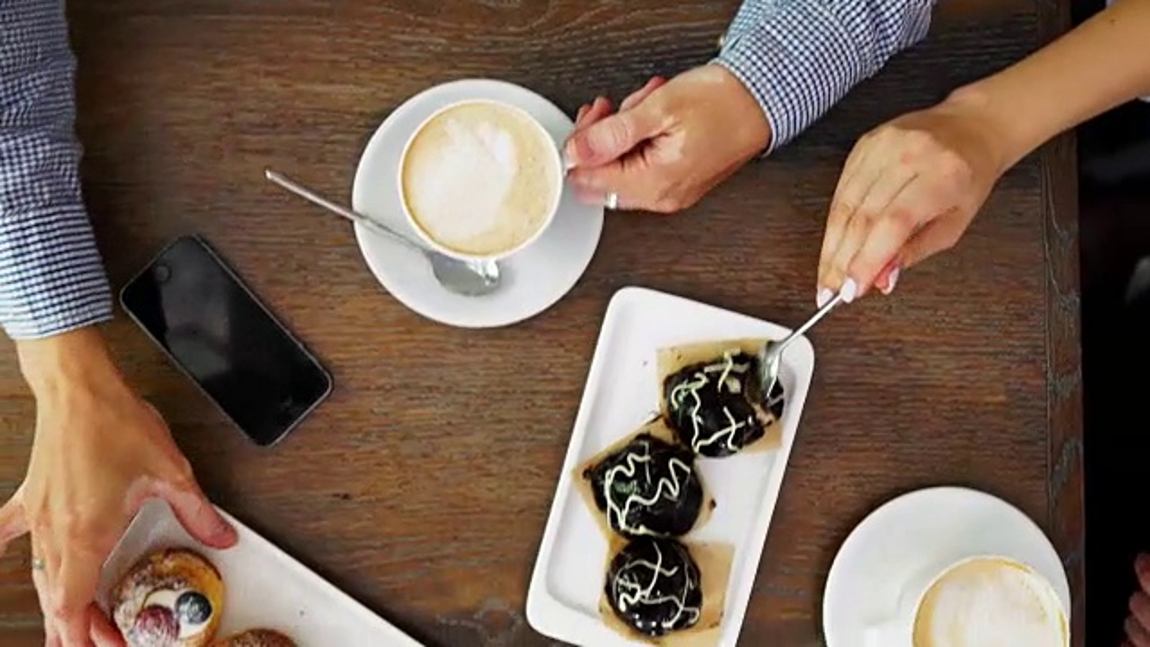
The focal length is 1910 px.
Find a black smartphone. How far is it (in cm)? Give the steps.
Position in the image: (225, 340)
Opposite edges: (150, 263), (302, 417)
Apparent span = √((302 − 150)² + (417 − 263)²) = 216 px
Actual span ≈ 12.4 cm
Distance = focal length × actual span / apparent span = 1910 × 12.4 / 216 = 109.6 cm
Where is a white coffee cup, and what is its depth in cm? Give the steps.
Position in the image: (480, 180)
Opposite edges: (399, 194), (561, 166)
Apparent span = √((561 − 399)² + (194 − 166)²) = 164 px
Actual span ≈ 9.1 cm
Distance = focal length × actual span / apparent span = 1910 × 9.1 / 164 = 106.0 cm
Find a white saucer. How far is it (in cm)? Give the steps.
Position in the image: (518, 270)
Opposite edges: (376, 133), (557, 301)
Apparent span = √((557 − 376)² + (301 − 133)²) = 247 px
Actual span ≈ 14.1 cm
Distance = focal length × actual span / apparent span = 1910 × 14.1 / 247 = 109.0 cm
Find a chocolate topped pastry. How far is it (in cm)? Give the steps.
Position in the image: (721, 405)
Opposite edges: (667, 408), (782, 399)
Apparent span = √((782 − 667)² + (408 − 399)²) = 115 px
Actual span ≈ 6.5 cm
Distance = focal length × actual span / apparent span = 1910 × 6.5 / 115 = 108.0 cm
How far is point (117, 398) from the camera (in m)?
1.06
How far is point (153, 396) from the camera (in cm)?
109.0
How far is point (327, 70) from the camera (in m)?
1.10
